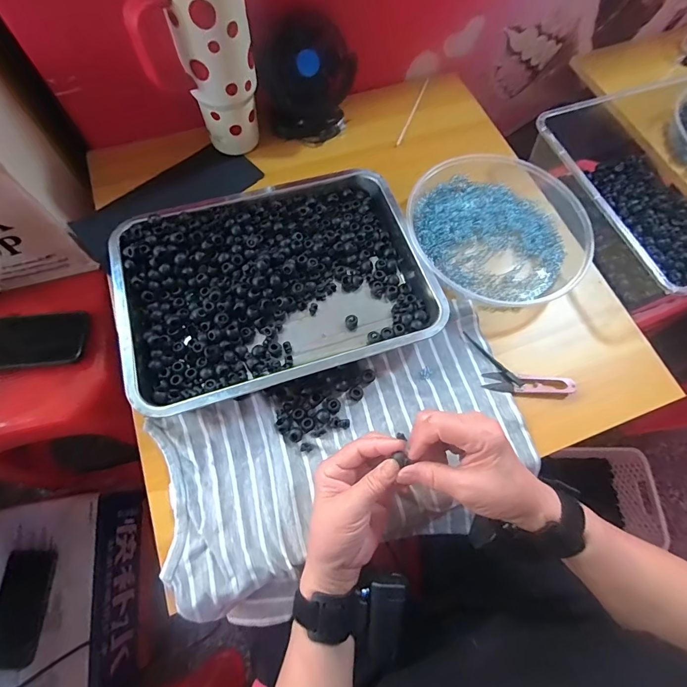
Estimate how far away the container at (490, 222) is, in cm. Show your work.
Edge pixels: (410, 231), (593, 231)
Actual size ≈ 23.7 cm
Apparent size = 593 - 410 = 183 px
Focal length ≈ 380 px
Depth = focal length · actual size / apparent size = 380 · 23.7 / 183 = 49.2 cm
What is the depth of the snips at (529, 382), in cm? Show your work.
Edge pixels: (484, 383), (575, 391)
Actual size ≈ 10.5 cm
Apparent size = √((575 - 484)² + (391 - 383)²) = 91 px
Depth = focal length · actual size / apparent size = 380 · 10.5 / 91 = 43.8 cm
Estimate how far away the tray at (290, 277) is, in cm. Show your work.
Edge pixels: (119, 358), (434, 274)
Actual size ≈ 38.3 cm
Apparent size = √((434 - 119)² + (358 - 274)²) = 326 px
Depth = focal length · actual size / apparent size = 380 · 38.3 / 326 = 44.6 cm
